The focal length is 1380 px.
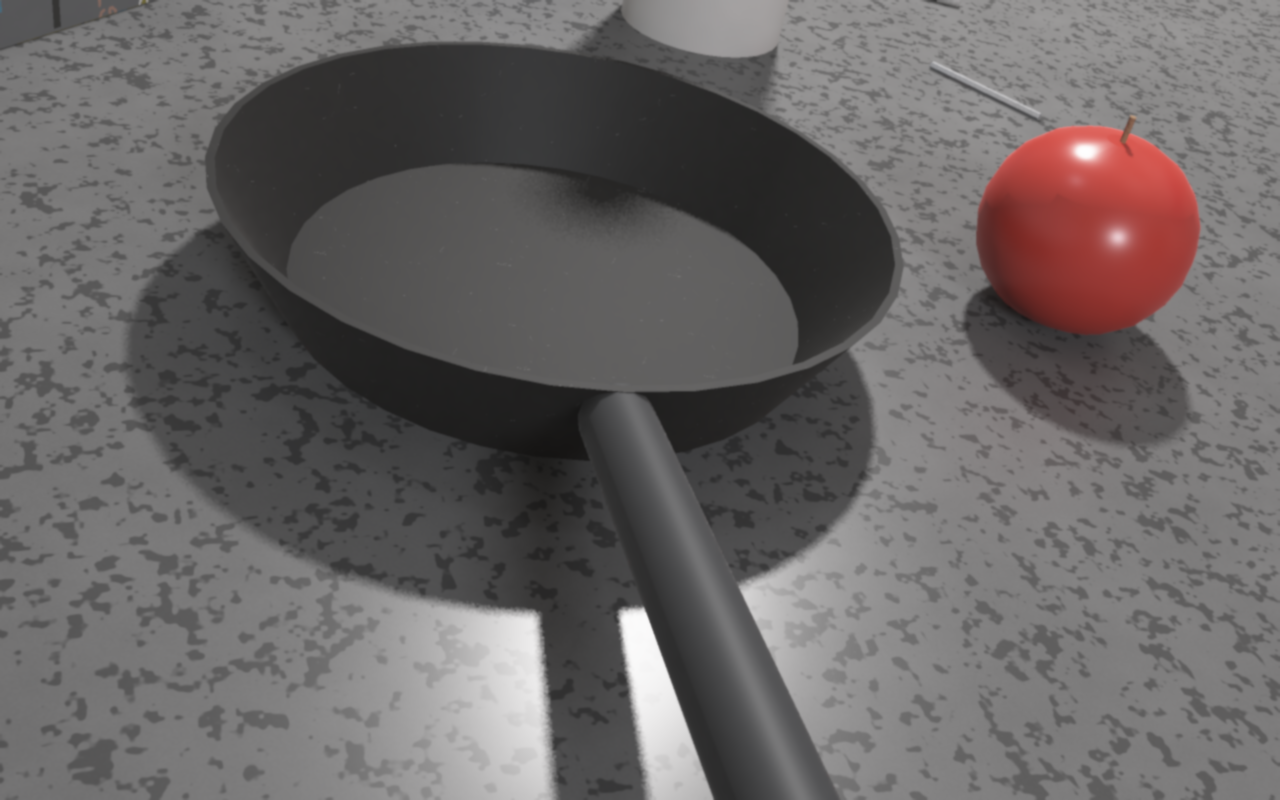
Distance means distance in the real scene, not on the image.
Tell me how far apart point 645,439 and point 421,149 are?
0.241 metres

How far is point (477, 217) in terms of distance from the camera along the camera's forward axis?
0.532 m

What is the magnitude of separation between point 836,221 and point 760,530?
15.5cm

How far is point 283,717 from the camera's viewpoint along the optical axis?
33.0 cm

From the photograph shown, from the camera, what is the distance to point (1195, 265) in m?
0.623

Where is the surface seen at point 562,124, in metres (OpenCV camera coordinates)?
(-0.032, -0.115, 0.576)

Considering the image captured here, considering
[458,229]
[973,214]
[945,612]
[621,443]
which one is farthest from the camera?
[973,214]

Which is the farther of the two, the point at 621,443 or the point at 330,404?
the point at 330,404

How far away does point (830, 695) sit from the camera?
1.210ft

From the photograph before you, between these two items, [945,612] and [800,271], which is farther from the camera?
[800,271]

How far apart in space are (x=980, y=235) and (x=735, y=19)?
0.761 feet

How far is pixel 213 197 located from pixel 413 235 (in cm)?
9.7

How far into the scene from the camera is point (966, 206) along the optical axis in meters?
0.629

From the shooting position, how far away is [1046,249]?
50.9 cm

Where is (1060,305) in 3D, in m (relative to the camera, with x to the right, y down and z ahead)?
(0.158, -0.036, 0.518)

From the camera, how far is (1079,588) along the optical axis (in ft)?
1.391

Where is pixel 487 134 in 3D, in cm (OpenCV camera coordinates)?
(-6.3, -11.0, 56.9)

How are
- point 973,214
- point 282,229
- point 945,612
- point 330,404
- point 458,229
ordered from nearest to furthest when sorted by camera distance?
point 945,612 < point 330,404 < point 282,229 < point 458,229 < point 973,214

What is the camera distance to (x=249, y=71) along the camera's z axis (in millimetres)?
607

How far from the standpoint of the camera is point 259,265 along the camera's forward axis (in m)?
0.403

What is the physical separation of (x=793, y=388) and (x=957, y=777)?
0.134 meters

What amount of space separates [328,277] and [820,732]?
23.6cm
